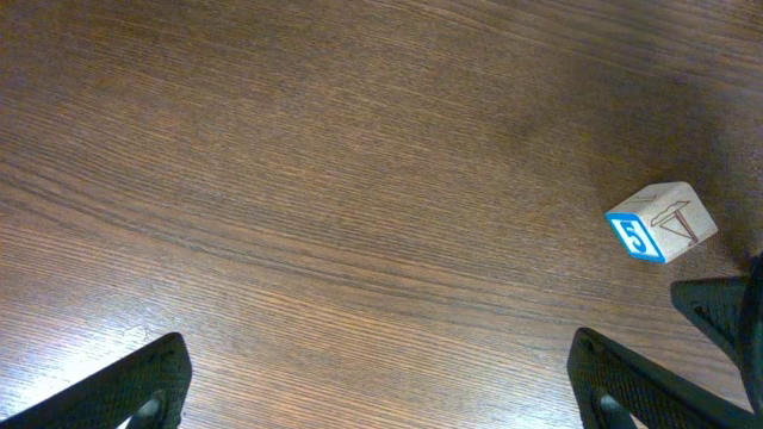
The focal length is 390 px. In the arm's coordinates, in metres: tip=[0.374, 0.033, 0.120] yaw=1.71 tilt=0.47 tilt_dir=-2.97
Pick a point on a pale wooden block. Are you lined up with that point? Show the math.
Pale wooden block: at (661, 221)
Where the gripper would land: (384, 276)
Error right in the picture: about 0.139 m
Error up in the picture: about 0.033 m
Picture right, in the arm's axes = (cos(yaw), sin(yaw)) = (cos(1.71), sin(1.71)) = (-0.139, 0.990)
Picture up, in the arm's axes = (-sin(yaw), cos(yaw)) = (-0.990, -0.139)
Move = error right * picture right + error up * picture up = 0.139 * (-0.139, 0.990) + 0.033 * (-0.990, -0.139) = (-0.052, 0.133) m
New position = tip + move = (0.374, 0.033) + (-0.052, 0.133) = (0.322, 0.166) m
Distance to move = sqrt((-0.052)^2 + 0.133^2) = 0.143 m
Lined up (within 0.02 m)? 0.143 >= 0.02, so no
